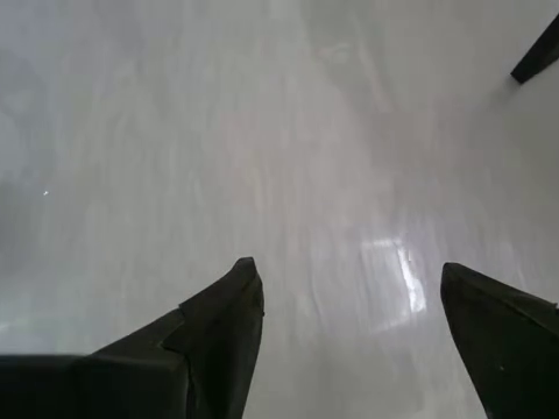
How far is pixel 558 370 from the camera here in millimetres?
57

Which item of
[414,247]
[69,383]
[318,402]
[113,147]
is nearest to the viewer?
[69,383]

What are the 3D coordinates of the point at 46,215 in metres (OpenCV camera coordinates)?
(-0.137, 0.004, 0.237)

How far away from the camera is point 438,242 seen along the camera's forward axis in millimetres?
212

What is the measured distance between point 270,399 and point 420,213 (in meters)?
0.133

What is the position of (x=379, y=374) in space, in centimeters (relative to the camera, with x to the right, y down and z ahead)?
(5.2, 8.6, 19.1)

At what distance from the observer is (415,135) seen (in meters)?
0.236

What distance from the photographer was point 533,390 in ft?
0.207

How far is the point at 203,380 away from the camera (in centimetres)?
6.6

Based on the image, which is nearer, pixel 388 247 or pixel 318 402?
pixel 318 402

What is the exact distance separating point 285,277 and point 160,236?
3.04 inches

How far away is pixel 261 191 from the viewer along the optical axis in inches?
9.11

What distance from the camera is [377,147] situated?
0.772 ft

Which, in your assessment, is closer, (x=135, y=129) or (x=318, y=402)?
(x=318, y=402)

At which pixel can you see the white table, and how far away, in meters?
(349, 314), 0.203 meters

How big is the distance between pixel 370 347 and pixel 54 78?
0.269 m

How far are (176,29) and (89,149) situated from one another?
0.348ft

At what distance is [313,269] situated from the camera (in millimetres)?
213
